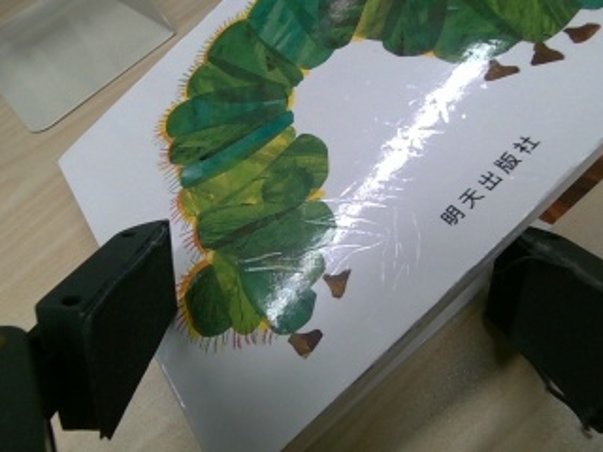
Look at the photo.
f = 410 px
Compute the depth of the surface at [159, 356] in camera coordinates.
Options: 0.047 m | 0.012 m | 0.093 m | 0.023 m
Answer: 0.093 m
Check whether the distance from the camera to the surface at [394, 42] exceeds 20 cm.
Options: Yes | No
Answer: No
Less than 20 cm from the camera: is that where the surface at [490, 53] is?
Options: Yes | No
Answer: Yes
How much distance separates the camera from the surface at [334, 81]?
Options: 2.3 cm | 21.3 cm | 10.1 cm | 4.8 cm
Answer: 10.1 cm
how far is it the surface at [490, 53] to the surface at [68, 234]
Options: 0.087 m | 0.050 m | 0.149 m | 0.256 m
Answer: 0.149 m
